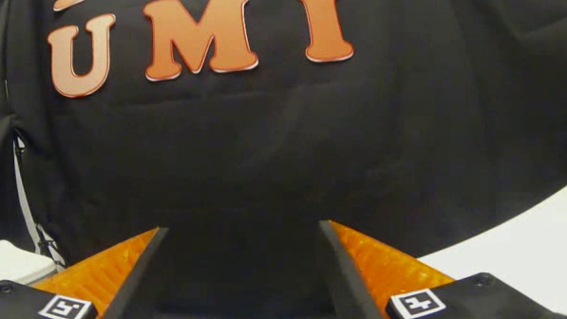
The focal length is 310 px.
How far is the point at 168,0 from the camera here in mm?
927

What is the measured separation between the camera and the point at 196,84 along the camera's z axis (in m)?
0.980

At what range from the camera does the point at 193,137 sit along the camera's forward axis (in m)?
1.006

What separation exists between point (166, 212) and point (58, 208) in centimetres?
59.8

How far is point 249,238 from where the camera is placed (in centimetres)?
107.7

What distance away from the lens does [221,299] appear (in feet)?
3.797

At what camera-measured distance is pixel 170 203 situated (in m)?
1.061

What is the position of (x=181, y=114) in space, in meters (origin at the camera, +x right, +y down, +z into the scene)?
(-0.341, -0.168, 0.995)

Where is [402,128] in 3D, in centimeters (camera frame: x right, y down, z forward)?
(41.0, -10.7, 101.6)

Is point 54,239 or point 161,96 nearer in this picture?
point 161,96

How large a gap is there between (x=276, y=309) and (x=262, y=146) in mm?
795

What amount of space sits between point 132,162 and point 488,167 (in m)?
1.325

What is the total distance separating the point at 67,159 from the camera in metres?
1.062

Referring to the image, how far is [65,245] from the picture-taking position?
1179mm

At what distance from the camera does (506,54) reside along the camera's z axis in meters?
0.829

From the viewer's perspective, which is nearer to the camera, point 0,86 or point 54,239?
point 0,86

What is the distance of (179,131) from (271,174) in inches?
13.77

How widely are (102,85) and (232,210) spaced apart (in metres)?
0.708

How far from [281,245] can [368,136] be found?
526 millimetres

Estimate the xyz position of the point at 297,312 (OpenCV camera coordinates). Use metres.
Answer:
(0.080, 0.752, 1.173)
